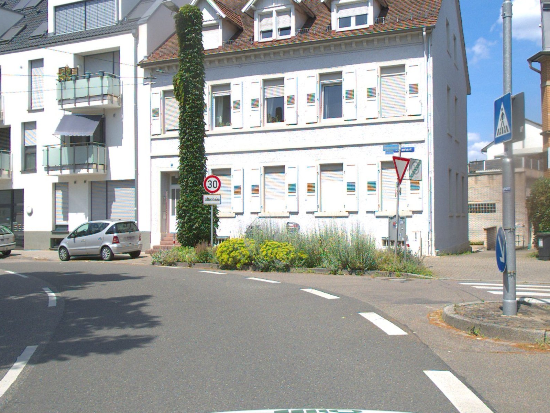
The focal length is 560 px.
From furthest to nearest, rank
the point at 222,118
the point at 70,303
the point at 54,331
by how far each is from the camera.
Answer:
the point at 222,118 → the point at 70,303 → the point at 54,331

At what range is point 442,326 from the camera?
726cm

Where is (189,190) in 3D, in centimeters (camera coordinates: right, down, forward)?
(-299, -53, 1946)

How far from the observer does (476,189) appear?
44.4 m

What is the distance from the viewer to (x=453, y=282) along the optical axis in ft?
42.2

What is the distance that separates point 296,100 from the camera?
918 inches

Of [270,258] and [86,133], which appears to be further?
[86,133]

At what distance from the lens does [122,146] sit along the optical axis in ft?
88.4

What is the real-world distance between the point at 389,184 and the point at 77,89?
1546 centimetres

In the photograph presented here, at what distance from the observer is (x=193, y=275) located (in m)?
14.8

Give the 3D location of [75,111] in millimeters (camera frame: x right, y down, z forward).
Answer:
(-9708, -4400, 27216)

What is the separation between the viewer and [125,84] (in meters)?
26.9

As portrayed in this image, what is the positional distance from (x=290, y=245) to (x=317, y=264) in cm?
102

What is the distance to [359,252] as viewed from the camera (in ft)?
48.3

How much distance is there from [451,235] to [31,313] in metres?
20.2

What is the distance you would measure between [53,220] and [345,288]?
70.9 ft

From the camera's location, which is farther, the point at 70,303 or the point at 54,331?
the point at 70,303

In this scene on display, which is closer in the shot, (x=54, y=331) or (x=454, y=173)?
(x=54, y=331)

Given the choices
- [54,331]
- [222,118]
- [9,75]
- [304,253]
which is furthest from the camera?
[9,75]

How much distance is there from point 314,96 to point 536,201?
9.43 m

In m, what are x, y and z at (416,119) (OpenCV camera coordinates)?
(5.50, -3.22, 21.37)

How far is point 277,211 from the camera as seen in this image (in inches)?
938

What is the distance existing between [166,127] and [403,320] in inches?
794
